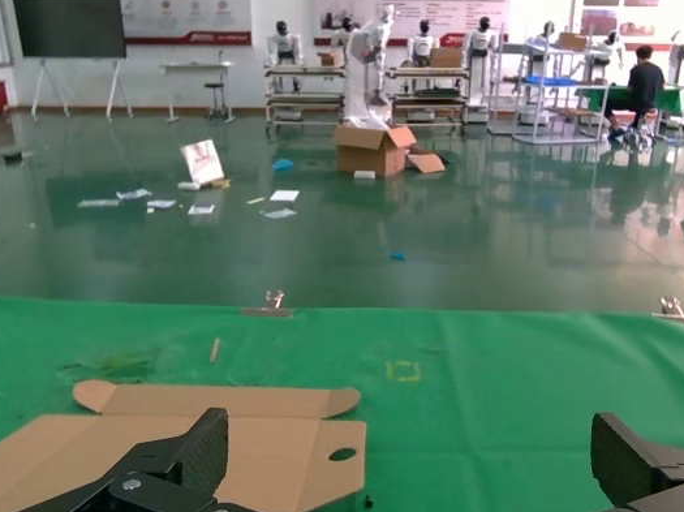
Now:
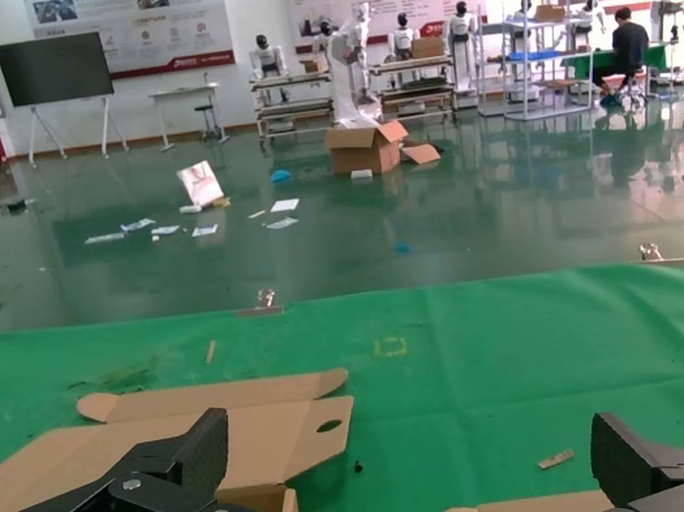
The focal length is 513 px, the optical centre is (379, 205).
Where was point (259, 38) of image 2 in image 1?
[280, 24]
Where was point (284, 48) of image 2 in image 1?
[303, 38]
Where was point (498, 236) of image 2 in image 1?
[494, 257]
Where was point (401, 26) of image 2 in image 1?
[423, 33]
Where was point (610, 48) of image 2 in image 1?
[625, 85]
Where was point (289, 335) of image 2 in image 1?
[298, 343]
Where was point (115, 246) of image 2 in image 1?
[108, 213]
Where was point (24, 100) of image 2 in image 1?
[34, 52]
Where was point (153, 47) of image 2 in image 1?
[171, 18]
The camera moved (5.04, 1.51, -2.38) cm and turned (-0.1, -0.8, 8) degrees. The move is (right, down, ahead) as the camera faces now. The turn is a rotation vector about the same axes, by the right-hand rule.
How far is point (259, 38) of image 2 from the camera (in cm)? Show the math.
Match in image 1: (280, 24)
Lens distortion: small
Without the rotation = (280, 24) rotated by (0.1, 0.8, -8) degrees = (263, 39)
Parallax in x = 263 - 259 = 4 px, too small to triangulate
Depth ~ 655.8 cm
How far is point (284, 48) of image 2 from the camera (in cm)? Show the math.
Match in image 1: (303, 38)
Lens distortion: small
Without the rotation = (303, 38) rotated by (0.1, 0.8, -8) degrees = (288, 49)
Parallax in x = 288 - 284 = 4 px, too small to triangulate
Depth ~ 662.7 cm
